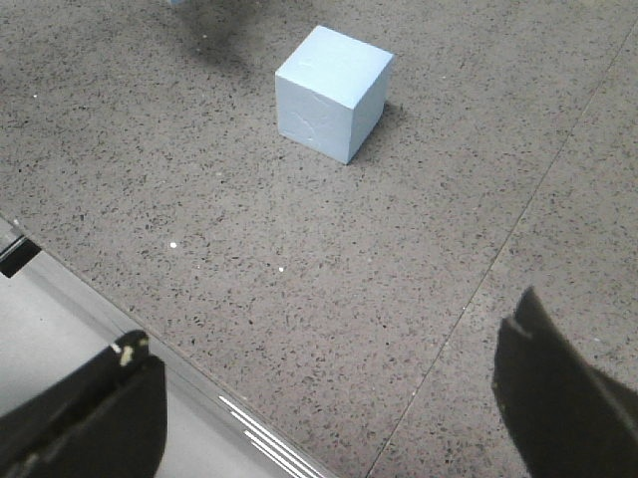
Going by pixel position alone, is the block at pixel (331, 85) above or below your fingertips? above
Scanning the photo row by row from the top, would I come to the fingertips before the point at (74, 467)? yes
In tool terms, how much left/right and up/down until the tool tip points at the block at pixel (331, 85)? 0.5cm right, 4.5cm up
